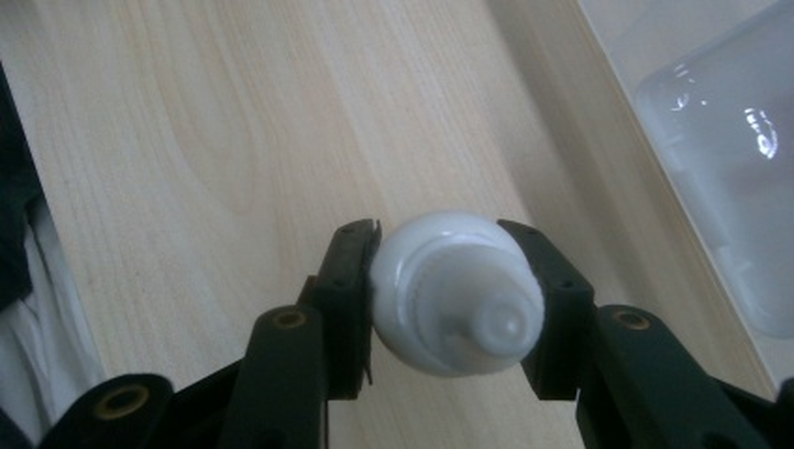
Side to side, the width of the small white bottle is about 31 mm.
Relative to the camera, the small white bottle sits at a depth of 69 mm.
